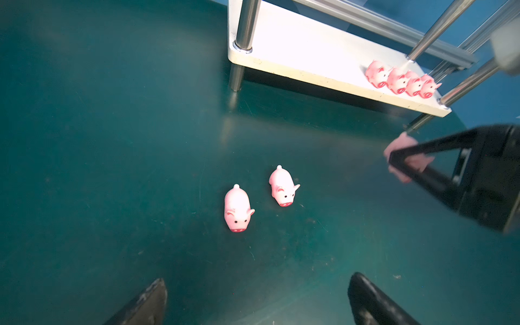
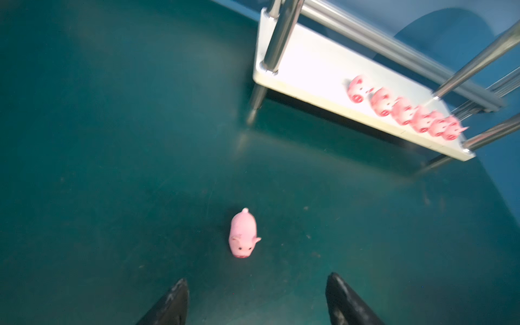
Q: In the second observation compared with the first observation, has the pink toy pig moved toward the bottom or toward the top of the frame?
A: toward the bottom
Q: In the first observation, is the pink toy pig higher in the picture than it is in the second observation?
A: yes
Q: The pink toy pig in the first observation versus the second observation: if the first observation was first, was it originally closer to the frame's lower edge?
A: no
